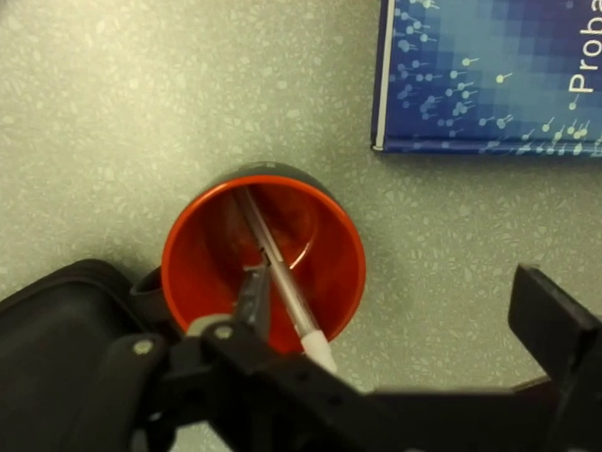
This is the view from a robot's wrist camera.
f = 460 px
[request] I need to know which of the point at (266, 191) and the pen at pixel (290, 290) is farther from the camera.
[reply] the point at (266, 191)
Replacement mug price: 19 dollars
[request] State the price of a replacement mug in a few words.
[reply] 19 dollars
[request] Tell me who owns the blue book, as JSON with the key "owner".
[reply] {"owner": "can't tell from the photo"}
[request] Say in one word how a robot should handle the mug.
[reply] Gently
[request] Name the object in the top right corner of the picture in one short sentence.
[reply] It is a blue book.
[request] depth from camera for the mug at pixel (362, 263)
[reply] roughly 7.8 in
